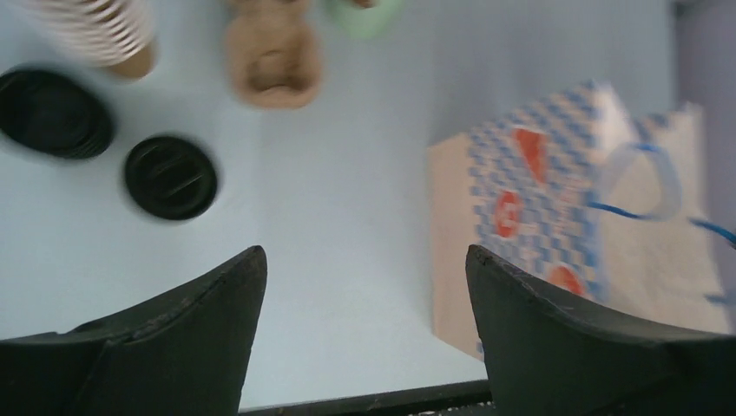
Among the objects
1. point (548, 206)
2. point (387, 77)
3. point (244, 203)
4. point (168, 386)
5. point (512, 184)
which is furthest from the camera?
point (387, 77)

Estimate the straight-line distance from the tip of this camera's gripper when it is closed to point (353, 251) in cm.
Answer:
36.3

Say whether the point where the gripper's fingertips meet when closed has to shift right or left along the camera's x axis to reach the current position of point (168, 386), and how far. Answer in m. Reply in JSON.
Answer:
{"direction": "left", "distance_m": 0.040}

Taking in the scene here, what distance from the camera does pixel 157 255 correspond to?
0.438 meters

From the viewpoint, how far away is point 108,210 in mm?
424

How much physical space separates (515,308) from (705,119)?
3.033 ft

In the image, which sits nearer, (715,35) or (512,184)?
(512,184)

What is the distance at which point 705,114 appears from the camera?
29.15 inches

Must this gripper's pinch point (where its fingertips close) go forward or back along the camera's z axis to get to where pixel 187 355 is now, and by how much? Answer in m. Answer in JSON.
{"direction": "back", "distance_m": 0.064}

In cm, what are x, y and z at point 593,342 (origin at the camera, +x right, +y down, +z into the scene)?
(3.9, 2.3, 6.5)

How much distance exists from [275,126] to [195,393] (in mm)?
434

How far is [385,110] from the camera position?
534 mm

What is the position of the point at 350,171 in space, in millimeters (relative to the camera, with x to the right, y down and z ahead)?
(-27, -53, 514)

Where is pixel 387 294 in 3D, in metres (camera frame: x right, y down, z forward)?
(0.025, 0.119, 0.522)

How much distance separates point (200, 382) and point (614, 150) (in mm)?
334

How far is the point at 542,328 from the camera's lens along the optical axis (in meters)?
0.084

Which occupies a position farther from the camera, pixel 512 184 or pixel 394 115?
pixel 394 115

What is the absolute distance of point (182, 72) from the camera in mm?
454

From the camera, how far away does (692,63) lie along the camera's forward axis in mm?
762

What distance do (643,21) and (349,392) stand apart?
84.4 centimetres

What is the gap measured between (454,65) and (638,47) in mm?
406

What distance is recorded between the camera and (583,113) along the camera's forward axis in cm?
30.1

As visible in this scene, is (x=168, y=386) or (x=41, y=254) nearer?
(x=168, y=386)

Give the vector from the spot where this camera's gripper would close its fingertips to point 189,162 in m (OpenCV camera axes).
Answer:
(-0.173, -0.063, 0.210)

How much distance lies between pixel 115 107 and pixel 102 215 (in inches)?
4.98

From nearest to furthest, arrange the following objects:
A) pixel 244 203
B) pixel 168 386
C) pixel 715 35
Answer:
1. pixel 168 386
2. pixel 244 203
3. pixel 715 35

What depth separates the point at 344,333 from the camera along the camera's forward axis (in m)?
0.501
